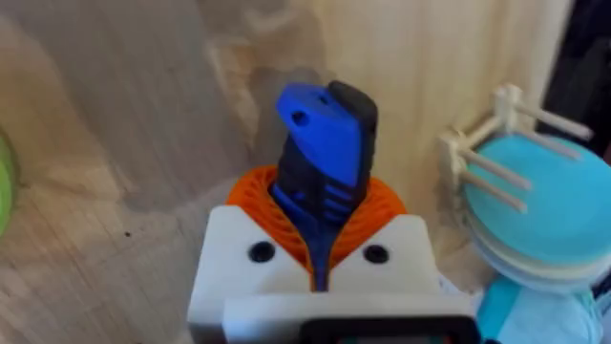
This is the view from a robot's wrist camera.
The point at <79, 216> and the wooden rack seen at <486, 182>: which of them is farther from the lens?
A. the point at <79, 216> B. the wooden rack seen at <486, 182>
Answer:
B.
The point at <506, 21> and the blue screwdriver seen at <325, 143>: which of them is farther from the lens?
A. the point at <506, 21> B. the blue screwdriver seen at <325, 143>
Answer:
A.
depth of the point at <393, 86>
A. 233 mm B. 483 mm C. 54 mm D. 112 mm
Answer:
A.
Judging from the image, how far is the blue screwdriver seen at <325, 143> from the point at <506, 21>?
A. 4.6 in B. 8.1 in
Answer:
B.
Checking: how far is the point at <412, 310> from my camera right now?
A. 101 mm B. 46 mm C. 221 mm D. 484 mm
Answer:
A.
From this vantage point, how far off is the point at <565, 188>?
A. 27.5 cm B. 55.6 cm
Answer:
A.
